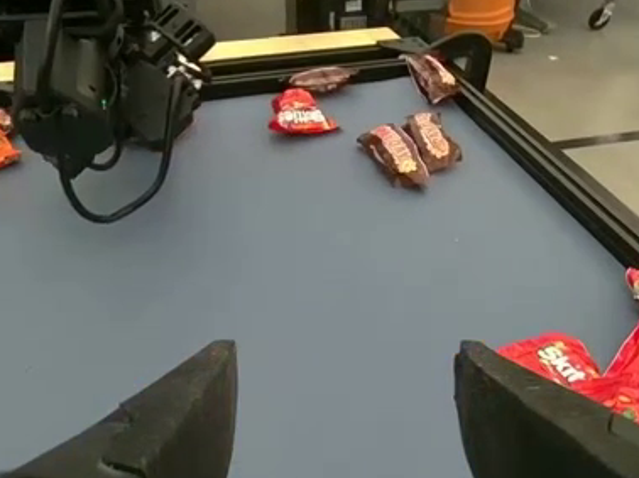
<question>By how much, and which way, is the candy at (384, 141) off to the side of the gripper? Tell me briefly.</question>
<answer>Should be 6.8 cm right.</answer>
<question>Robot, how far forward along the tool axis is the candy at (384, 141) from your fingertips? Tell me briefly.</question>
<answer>About 43.0 cm.</answer>
